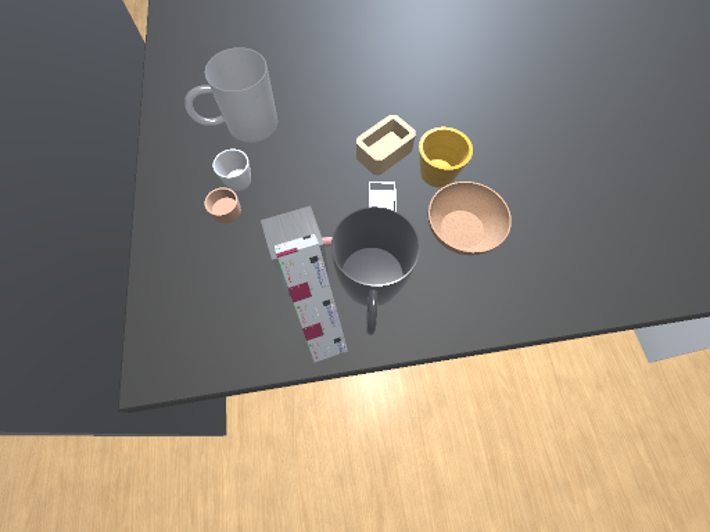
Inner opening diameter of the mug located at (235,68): 79mm
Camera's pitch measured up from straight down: 24 degrees
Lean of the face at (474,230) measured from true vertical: 90 degrees
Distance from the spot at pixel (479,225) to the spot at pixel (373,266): 156mm
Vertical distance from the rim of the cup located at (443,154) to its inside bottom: 51mm
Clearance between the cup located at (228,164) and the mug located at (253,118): 45mm
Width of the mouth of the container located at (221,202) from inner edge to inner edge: 39mm
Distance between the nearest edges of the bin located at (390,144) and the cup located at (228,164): 151mm
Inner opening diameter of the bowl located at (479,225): 100mm
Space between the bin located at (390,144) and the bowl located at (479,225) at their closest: 89mm
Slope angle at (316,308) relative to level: 57 degrees
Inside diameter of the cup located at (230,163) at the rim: 44mm
